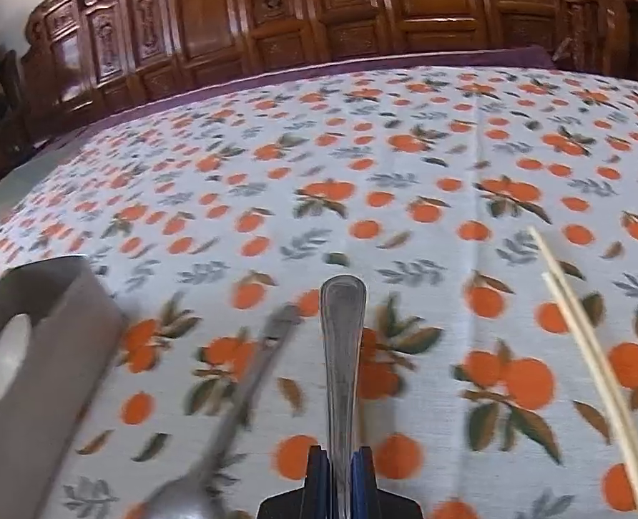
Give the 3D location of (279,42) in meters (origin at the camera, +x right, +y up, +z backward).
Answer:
(-0.125, 0.679, -1.248)

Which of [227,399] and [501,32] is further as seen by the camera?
[501,32]

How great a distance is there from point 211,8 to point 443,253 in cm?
137.9

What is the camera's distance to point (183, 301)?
0.912 feet

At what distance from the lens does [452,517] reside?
0.450 feet

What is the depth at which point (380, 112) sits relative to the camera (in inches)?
18.34

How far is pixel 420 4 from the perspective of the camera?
3.486 ft

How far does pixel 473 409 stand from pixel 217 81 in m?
1.428

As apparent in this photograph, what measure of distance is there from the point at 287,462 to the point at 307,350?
6.2 centimetres

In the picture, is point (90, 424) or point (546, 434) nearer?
point (546, 434)

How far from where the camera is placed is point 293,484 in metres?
0.164

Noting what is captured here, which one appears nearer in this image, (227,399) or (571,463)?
(571,463)

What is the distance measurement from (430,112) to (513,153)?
0.125 meters

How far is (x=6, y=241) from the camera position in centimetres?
50.9

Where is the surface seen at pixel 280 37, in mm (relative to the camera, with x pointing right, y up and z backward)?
(-123, 694, -1240)

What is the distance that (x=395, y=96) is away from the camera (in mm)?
500

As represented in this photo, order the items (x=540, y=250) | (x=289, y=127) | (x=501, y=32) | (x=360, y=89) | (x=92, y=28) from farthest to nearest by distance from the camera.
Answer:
1. (x=92, y=28)
2. (x=501, y=32)
3. (x=360, y=89)
4. (x=289, y=127)
5. (x=540, y=250)

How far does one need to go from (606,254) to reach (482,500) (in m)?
0.172

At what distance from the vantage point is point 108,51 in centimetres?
145.0

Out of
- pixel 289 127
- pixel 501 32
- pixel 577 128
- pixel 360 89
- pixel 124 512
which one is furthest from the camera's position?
pixel 501 32

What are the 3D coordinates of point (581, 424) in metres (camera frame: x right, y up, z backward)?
(0.111, -0.064, -0.152)

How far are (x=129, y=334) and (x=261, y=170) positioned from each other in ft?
0.672

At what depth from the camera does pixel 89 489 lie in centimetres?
18.1
